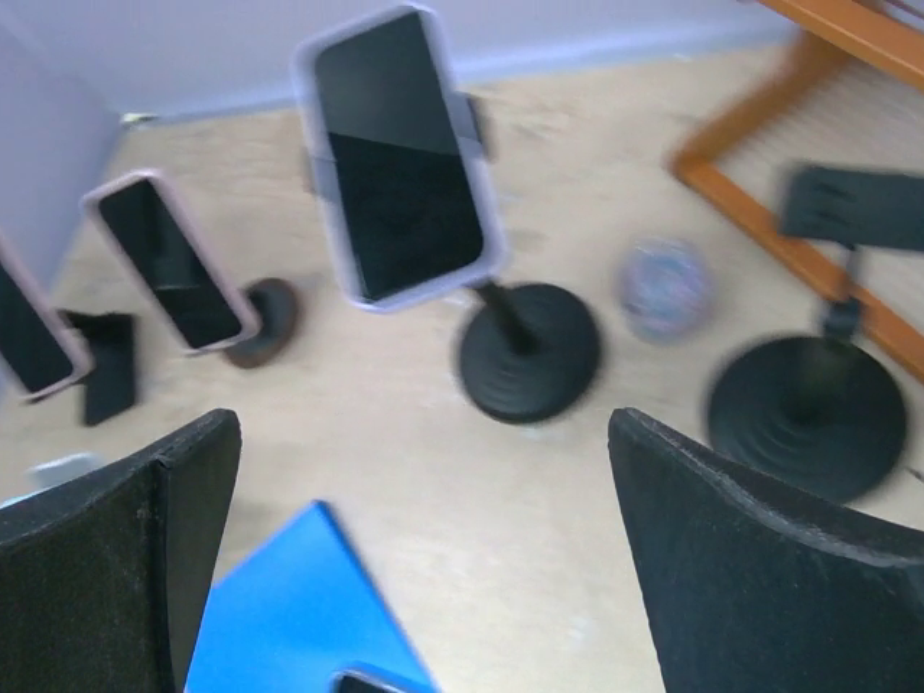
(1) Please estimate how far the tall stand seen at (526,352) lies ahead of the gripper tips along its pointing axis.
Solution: Roughly 208 mm.
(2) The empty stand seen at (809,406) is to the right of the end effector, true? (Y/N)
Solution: Y.
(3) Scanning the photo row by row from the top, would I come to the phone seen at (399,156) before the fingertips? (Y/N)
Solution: Y.
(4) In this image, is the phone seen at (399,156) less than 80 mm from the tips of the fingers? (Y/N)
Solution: N.
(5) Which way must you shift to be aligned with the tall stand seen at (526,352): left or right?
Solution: Going by the photo, right.
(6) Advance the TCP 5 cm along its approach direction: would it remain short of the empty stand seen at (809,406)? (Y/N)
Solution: Y.
